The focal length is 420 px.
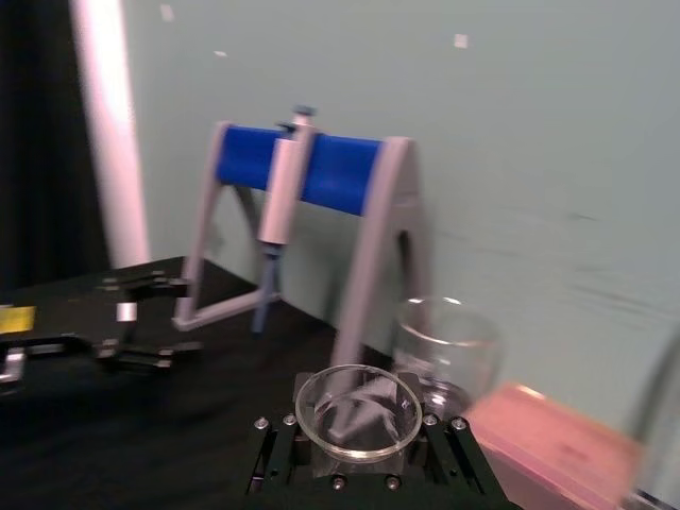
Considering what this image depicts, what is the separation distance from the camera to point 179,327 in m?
0.560

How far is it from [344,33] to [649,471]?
515mm

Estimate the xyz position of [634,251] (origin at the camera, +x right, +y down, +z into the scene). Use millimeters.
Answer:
(230, -3, 320)

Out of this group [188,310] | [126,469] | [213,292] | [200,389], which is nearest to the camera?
[126,469]

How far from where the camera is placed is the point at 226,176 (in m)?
0.519

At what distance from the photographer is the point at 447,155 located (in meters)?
0.418

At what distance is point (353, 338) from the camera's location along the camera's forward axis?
14.43 inches

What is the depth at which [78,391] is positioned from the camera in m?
0.433

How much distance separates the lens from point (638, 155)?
0.306 m

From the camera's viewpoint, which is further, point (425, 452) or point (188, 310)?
point (188, 310)

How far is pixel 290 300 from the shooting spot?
0.660 meters

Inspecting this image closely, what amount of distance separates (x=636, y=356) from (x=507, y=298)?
111 mm

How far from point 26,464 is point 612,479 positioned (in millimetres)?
458

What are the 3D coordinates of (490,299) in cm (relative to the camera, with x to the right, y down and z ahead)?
(15.2, 4.4, 41.6)

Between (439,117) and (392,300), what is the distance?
0.713ft

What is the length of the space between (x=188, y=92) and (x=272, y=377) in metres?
0.558

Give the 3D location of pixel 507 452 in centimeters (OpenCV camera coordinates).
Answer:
(13.4, 15.5, 32.6)

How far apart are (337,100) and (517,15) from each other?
0.222m

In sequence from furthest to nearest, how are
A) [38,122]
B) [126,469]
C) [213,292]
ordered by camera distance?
[38,122] > [213,292] > [126,469]

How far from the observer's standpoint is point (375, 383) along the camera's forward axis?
15.7 centimetres

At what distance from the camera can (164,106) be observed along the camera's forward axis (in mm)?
843

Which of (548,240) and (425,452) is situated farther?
(548,240)
